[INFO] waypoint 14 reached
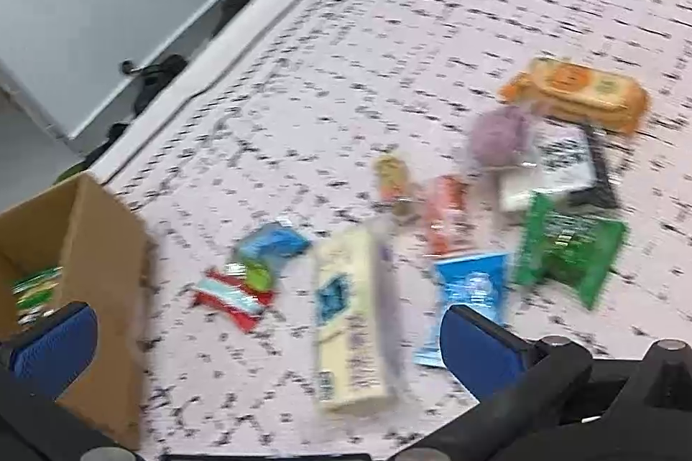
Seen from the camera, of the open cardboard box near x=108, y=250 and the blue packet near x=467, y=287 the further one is the open cardboard box.
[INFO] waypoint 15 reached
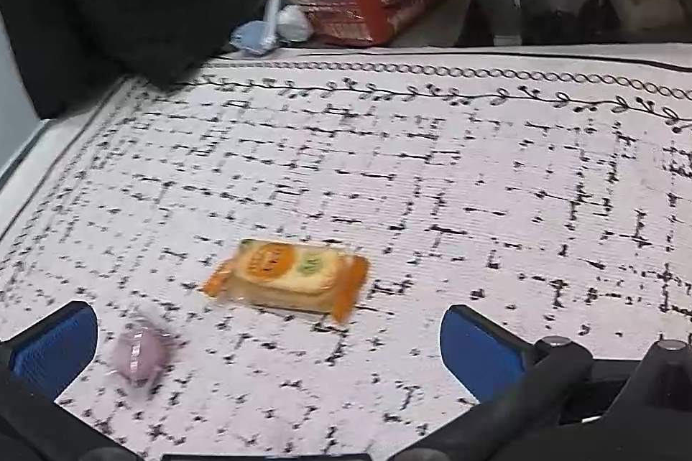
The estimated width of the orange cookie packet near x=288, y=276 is 41 millimetres.
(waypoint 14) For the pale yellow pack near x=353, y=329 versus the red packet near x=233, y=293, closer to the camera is the pale yellow pack.
